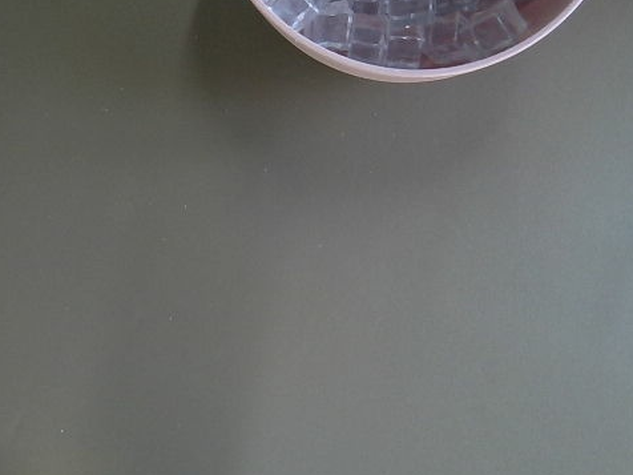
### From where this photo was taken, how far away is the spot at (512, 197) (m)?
0.384 m.

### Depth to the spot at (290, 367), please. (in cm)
It's 37.8 cm away.

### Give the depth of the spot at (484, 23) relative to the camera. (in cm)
Roughly 31.9 cm.

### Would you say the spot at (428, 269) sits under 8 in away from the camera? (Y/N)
N

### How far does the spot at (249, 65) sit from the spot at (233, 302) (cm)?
About 14.8 cm apart.

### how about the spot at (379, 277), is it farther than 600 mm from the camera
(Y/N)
N

